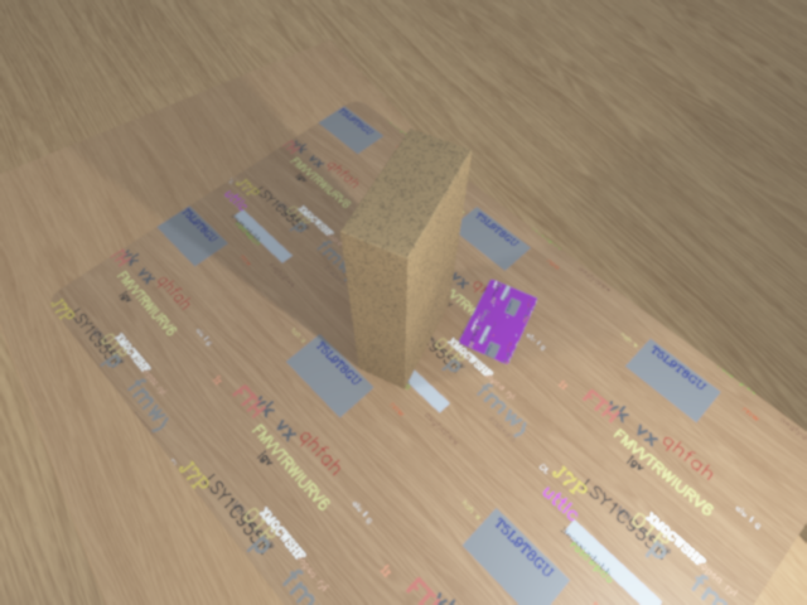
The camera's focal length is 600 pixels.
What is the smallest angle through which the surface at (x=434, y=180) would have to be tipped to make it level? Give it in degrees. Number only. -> 0
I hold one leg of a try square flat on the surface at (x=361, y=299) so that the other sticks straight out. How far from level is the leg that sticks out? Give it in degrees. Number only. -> 0
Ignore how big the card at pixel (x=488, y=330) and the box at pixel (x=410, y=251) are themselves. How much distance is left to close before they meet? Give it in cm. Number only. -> 2.7
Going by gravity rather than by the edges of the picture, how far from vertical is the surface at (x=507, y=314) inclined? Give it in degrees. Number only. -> 90
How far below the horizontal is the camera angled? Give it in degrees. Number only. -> 60
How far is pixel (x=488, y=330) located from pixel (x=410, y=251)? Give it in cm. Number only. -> 24.6
